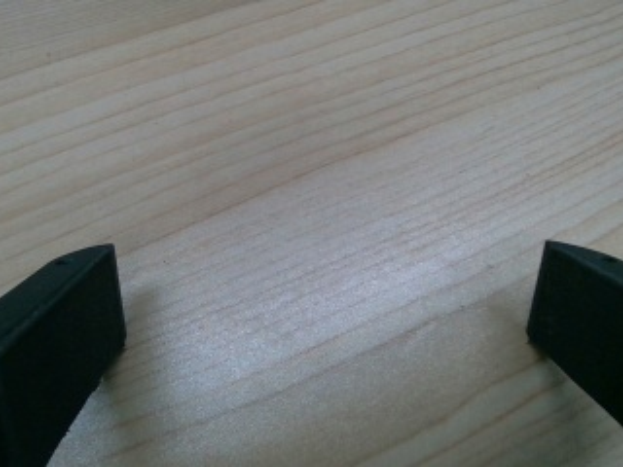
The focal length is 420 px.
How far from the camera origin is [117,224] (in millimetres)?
134

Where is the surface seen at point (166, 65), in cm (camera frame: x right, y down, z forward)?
(-5.9, -6.8, 16.7)

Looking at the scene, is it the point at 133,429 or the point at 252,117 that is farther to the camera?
the point at 252,117

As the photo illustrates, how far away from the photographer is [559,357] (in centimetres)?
9.8

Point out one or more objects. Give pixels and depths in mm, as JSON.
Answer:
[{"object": "table", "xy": [257, 117], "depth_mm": 157}]

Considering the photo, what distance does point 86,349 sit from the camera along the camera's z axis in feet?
0.25

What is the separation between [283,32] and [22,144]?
11.2 cm

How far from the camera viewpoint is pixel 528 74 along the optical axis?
0.17 m

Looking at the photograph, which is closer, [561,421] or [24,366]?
[24,366]

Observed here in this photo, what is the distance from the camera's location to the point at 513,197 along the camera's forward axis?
0.487 ft

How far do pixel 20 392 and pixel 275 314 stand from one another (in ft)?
0.24

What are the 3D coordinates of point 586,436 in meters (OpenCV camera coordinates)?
(0.072, 0.054, 0.116)

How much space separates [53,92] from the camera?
15.8 centimetres

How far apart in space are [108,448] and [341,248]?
8.6 centimetres

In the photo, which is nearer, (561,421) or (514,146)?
(561,421)

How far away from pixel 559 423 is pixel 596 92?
5.03 inches

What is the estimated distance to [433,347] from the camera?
0.12 m

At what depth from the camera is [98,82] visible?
16.1 cm
